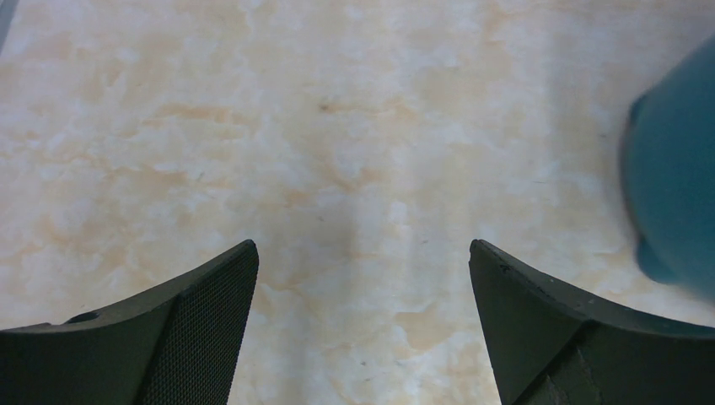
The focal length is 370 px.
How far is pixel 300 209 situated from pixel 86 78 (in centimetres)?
19.3

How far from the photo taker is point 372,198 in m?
0.267

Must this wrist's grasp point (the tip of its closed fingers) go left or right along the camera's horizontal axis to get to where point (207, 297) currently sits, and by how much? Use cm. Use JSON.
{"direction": "left", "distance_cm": 4.3}

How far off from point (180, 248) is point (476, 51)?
0.894 feet

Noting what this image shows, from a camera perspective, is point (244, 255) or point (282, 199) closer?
point (244, 255)

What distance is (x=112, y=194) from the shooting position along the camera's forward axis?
0.256 metres

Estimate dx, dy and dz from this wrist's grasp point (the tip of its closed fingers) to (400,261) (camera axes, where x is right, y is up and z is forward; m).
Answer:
(0.026, -0.023, 0.109)

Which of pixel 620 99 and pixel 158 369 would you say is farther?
pixel 620 99

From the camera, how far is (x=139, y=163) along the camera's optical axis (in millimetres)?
262

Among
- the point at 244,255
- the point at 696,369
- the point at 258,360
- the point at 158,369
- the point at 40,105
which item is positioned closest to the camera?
the point at 696,369

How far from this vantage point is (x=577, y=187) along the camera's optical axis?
0.279 m

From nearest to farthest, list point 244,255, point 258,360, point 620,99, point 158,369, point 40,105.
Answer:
point 158,369, point 244,255, point 258,360, point 40,105, point 620,99

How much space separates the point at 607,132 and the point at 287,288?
0.908 feet

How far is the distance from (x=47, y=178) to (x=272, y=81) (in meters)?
0.174

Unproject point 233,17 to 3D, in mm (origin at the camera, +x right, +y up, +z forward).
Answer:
(-104, 149, 290)

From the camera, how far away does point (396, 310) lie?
0.251m

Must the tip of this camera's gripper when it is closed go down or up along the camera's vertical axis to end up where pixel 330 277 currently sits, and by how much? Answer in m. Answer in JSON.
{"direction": "down", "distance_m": 0.032}

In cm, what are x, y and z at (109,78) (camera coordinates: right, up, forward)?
(-19.3, 9.4, 27.4)

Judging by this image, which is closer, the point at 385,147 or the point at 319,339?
the point at 319,339

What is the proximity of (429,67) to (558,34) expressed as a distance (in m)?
0.119

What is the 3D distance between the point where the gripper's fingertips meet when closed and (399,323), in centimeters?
12.1

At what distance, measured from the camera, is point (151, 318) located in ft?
0.246

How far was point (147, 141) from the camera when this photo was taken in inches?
10.45

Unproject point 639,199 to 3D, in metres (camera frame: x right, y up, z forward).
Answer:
(0.192, 0.002, 0.251)

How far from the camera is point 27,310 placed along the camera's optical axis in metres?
0.237

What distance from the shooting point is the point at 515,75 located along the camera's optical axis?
295 mm

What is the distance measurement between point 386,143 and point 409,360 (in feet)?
0.507
